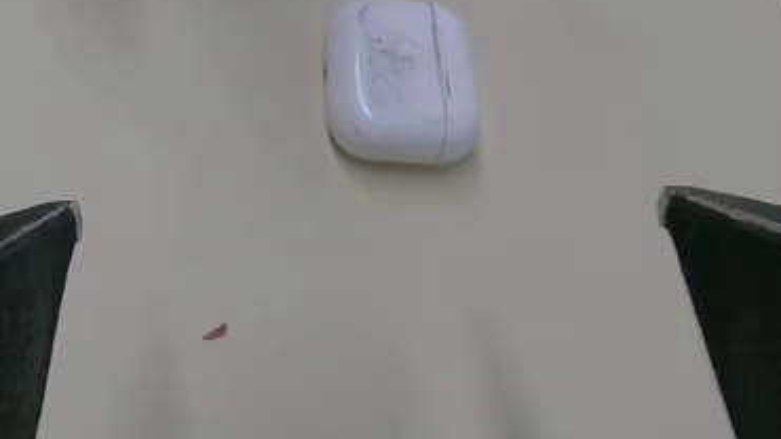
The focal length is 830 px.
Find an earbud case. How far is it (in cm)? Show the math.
Location: (404, 79)
Edges: (324, 82), (478, 82)
Size in pixels = 478 - 324 = 154 px
Real size ~ 4.5 cm
Depth = focal length * real size / size in pixels = 830 * 4.5 / 154 = 24.3 cm
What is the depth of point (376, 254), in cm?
22.4
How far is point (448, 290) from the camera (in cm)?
22.3
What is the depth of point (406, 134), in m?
0.23
